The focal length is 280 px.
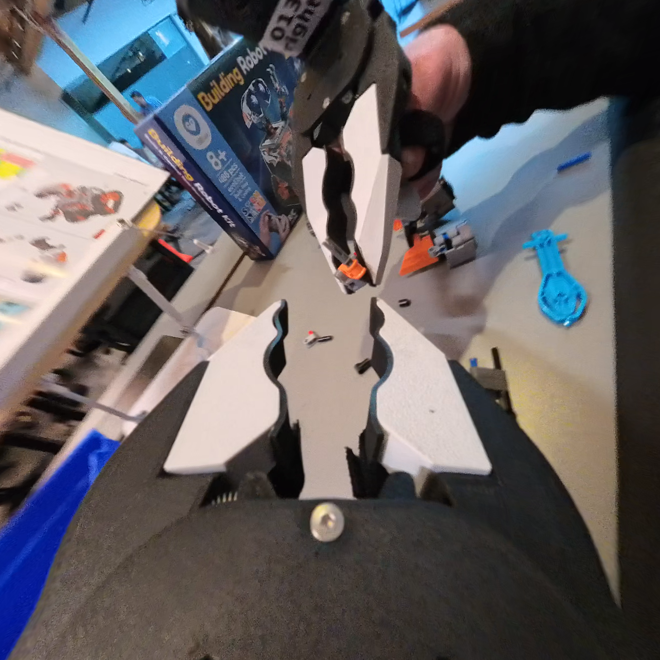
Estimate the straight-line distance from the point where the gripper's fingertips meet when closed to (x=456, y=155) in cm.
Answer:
34.8

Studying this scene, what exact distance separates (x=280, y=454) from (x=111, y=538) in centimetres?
3.6

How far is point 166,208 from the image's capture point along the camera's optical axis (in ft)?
16.067

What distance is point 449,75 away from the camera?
0.164 metres

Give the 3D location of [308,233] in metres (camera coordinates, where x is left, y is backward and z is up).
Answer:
(0.035, -0.455, 0.158)

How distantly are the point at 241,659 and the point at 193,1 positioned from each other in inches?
9.05

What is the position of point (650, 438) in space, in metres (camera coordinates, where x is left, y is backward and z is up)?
(-0.154, -0.133, -0.052)

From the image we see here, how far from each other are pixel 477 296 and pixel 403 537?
9.16 inches

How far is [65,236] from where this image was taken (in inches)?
11.15

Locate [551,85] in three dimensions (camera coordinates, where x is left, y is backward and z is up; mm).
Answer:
(-154, -192, 169)

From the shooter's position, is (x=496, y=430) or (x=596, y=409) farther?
(x=596, y=409)

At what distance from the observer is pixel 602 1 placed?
0.546 ft

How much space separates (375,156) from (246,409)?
13.7 cm

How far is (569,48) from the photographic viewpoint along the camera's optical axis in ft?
0.583

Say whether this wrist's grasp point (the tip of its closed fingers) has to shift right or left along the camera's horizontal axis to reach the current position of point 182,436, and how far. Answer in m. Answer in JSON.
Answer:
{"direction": "left", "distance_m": 0.036}

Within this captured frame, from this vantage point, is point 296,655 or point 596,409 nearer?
point 296,655

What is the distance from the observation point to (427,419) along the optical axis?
72mm

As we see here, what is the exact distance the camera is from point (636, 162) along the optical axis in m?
0.213

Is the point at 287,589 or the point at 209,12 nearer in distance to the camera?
the point at 287,589

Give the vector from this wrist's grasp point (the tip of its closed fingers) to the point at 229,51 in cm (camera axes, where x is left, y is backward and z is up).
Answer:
(13.4, -21.6, 35.5)

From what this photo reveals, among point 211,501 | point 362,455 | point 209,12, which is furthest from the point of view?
point 362,455

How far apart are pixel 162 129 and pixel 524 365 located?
16.98 inches

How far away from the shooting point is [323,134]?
0.180 metres

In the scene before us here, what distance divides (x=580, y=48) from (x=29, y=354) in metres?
0.459

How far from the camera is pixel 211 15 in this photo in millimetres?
141

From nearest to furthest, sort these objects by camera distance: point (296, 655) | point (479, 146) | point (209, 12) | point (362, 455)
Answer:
point (296, 655) → point (209, 12) → point (362, 455) → point (479, 146)

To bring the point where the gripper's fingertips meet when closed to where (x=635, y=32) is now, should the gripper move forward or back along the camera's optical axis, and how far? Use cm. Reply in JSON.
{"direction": "forward", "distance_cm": 2.4}
